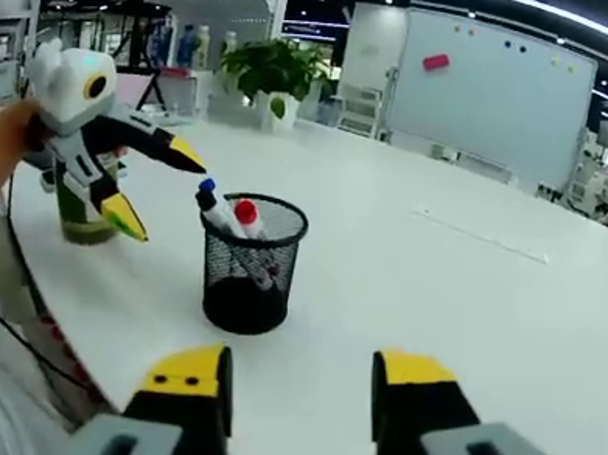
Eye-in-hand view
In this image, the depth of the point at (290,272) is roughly 0.269 m.
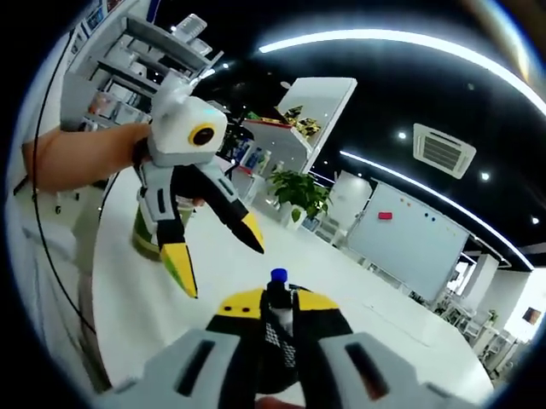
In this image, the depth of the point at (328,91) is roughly 1.312 m.
